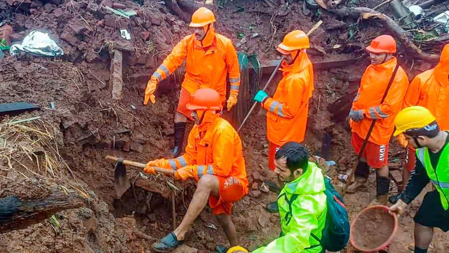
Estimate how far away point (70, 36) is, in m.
6.195
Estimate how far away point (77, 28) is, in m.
6.301
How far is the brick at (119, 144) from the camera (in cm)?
534.4
